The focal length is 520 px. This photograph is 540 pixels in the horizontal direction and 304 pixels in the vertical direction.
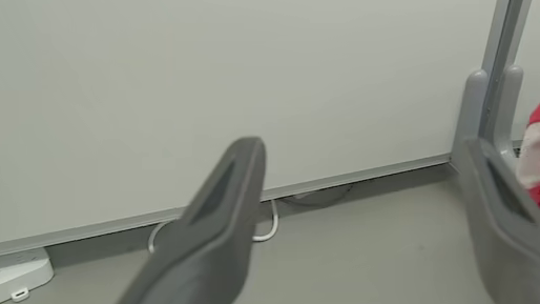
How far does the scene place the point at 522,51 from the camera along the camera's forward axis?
80.3 centimetres

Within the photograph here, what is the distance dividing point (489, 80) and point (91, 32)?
1.950 ft

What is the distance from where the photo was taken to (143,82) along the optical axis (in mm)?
660

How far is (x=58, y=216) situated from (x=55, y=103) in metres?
0.166

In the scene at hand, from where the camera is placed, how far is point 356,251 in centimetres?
80.3

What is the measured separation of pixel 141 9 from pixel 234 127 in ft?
0.659

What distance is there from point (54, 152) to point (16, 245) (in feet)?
0.491

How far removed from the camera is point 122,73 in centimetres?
64.6

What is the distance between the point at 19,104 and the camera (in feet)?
2.090

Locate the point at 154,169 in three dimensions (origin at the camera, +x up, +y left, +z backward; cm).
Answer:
(-2.2, 14.8, -73.3)

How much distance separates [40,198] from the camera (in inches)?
28.02

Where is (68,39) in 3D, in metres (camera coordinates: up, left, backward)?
(0.125, 0.217, -0.610)

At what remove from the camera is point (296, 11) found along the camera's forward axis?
0.656 m

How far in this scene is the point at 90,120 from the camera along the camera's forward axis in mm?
670

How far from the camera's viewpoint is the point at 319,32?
68.2 centimetres

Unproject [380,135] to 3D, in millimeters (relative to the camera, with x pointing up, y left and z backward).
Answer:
(27, -179, -812)
